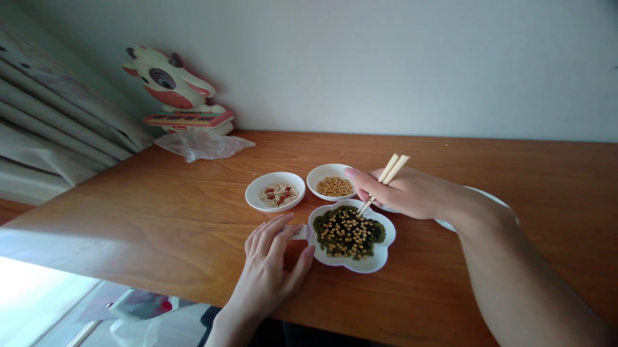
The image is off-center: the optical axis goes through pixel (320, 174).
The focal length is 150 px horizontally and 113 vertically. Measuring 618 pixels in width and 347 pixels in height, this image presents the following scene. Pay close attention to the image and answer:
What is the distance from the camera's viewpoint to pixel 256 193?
0.32m

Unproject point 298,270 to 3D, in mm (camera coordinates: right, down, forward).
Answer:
(-29, 168, 197)

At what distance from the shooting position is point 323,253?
0.25 meters

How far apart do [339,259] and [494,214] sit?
0.709ft

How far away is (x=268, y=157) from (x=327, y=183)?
0.769 ft

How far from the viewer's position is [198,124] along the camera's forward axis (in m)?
0.48

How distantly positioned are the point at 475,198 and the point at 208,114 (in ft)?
2.30

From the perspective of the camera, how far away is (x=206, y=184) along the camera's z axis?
386 mm

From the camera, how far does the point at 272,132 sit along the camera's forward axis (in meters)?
0.56

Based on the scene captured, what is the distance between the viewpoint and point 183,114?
0.51m

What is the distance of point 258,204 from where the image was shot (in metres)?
0.31

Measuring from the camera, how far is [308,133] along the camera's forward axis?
1.792 ft

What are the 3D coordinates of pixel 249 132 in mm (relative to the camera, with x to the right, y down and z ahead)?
(-265, -205, 561)

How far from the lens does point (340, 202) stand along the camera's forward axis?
0.29 m

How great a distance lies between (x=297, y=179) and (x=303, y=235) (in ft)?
0.48

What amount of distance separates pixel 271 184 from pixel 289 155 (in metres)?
0.16

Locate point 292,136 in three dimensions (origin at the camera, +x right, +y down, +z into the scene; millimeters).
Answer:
(-101, -182, 537)
